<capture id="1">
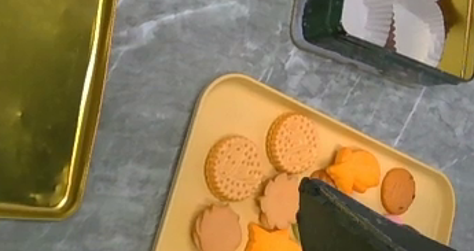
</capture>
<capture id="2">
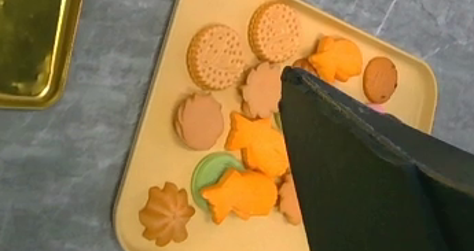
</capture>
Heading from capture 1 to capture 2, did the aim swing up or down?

down

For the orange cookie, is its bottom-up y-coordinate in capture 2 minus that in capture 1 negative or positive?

positive

